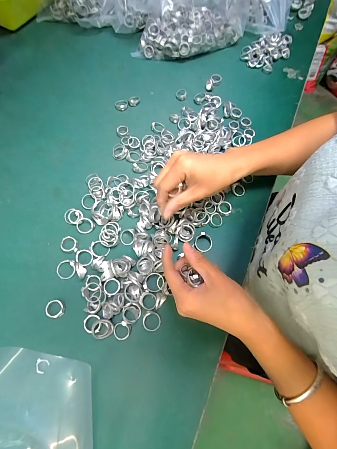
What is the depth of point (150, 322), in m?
0.305
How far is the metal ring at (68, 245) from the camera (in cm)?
34.3
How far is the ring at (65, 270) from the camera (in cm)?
32.7
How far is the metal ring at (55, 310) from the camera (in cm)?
30.7
